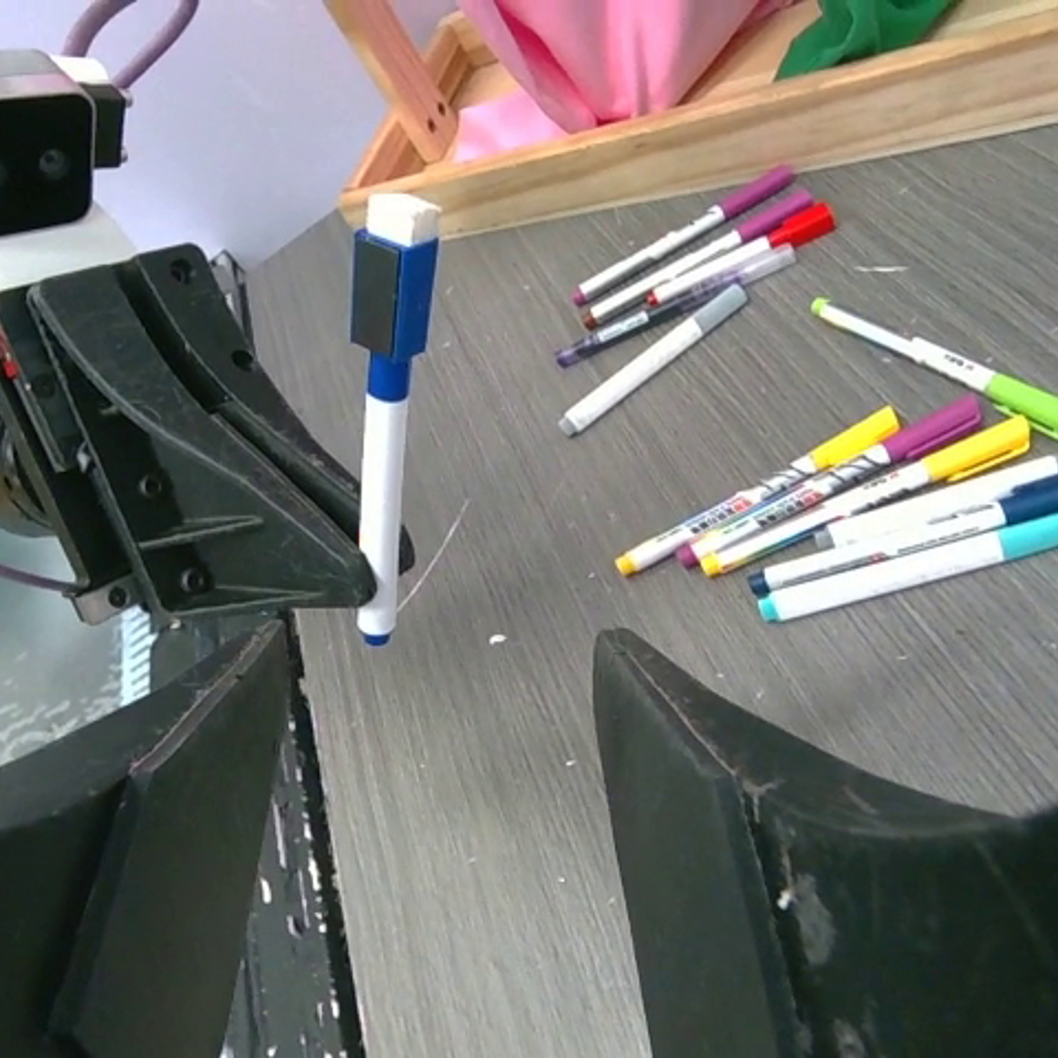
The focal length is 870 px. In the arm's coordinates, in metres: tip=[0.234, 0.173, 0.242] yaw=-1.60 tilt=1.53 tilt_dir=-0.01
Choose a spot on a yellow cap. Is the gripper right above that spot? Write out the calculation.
Yellow cap: pixel (999, 441)
Where the gripper would land: (739, 933)
Gap right in the picture ≈ 0.142 m
Gap up in the picture ≈ 0.166 m
Picture right, in the arm's axes = (cos(yaw), sin(yaw)) = (cos(-1.60), sin(-1.60)) = (-0.029, -1.000)
Picture up, in the arm's axes = (-sin(yaw), cos(yaw)) = (1.000, -0.029)
Move = gap right · picture right + gap up · picture up = 0.142 · (-0.029, -1.000) + 0.166 · (1.000, -0.029) = (0.162, -0.147) m
New position = tip + move = (0.234, 0.173) + (0.162, -0.147) = (0.396, 0.026) m
Length of the move = √(0.162² + (-0.147)²) = 0.219 m
Lined up (within 0.02 m)? 0.219 ≥ 0.02, so no
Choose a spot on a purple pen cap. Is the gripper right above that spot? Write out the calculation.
Purple pen cap: pixel (951, 424)
Where the gripper would land: (739, 933)
Gap right in the picture ≈ 0.130 m
Gap up in the picture ≈ 0.183 m
Picture right, in the arm's axes = (cos(yaw), sin(yaw)) = (cos(-1.60), sin(-1.60)) = (-0.029, -1.000)
Picture up, in the arm's axes = (-sin(yaw), cos(yaw)) = (1.000, -0.029)
Move = gap right · picture right + gap up · picture up = 0.130 · (-0.029, -1.000) + 0.183 · (1.000, -0.029) = (0.179, -0.135) m
New position = tip + move = (0.234, 0.173) + (0.179, -0.135) = (0.413, 0.038) m
Length of the move = √(0.179² + (-0.135)²) = 0.224 m
Lined up (within 0.02 m)? 0.224 ≥ 0.02, so no
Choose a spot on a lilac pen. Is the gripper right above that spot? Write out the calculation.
Lilac pen: pixel (750, 197)
Where the gripper would land: (739, 933)
Gap right in the picture ≈ 0.088 m
Gap up in the picture ≈ 0.385 m
Picture right, in the arm's axes = (cos(yaw), sin(yaw)) = (cos(-1.60), sin(-1.60)) = (-0.029, -1.000)
Picture up, in the arm's axes = (-sin(yaw), cos(yaw)) = (1.000, -0.029)
Move = gap right · picture right + gap up · picture up = 0.088 · (-0.029, -1.000) + 0.385 · (1.000, -0.029) = (0.382, -0.099) m
New position = tip + move = (0.234, 0.173) + (0.382, -0.099) = (0.616, 0.074) m
Length of the move = √(0.382² + (-0.099)²) = 0.395 m
Lined up (within 0.02 m)? 0.395 ≥ 0.02, so no
